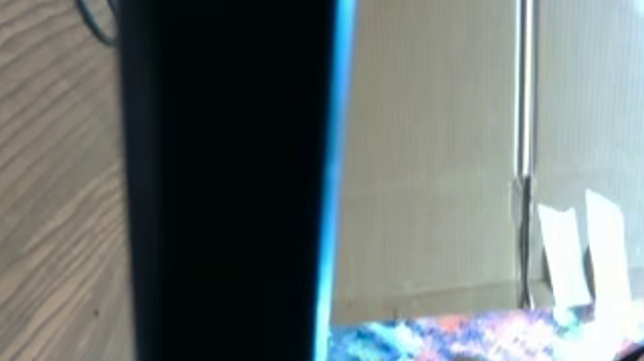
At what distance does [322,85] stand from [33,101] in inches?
11.45

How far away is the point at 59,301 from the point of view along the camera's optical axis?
300 mm

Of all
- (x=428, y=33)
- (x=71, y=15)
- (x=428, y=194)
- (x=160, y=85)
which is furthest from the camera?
(x=428, y=194)

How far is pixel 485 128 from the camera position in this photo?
1001mm

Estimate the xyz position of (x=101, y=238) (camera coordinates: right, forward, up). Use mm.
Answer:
(-131, 375, -34)

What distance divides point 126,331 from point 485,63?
0.715m

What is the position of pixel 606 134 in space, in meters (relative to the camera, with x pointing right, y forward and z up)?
(0.401, 1.014, 0.062)

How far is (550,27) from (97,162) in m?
0.746

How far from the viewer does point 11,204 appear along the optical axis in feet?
0.864

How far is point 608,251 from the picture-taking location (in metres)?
1.078

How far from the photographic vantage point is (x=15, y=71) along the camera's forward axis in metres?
0.287

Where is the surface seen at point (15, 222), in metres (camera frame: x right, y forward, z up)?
(-0.131, 0.265, -0.018)

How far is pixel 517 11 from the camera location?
0.950 metres

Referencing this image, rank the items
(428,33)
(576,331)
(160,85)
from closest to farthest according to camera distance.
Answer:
(160,85) < (428,33) < (576,331)

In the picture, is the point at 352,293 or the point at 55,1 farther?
the point at 352,293

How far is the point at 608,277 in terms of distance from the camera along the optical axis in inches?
43.13

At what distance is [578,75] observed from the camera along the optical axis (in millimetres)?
983

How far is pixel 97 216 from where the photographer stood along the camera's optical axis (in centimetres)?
37.2

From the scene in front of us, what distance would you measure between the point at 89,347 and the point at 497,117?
0.780 metres

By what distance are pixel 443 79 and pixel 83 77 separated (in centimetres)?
67.1

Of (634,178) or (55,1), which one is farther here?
(634,178)

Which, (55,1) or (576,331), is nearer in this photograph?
(55,1)

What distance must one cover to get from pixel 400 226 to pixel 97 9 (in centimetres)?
70.4
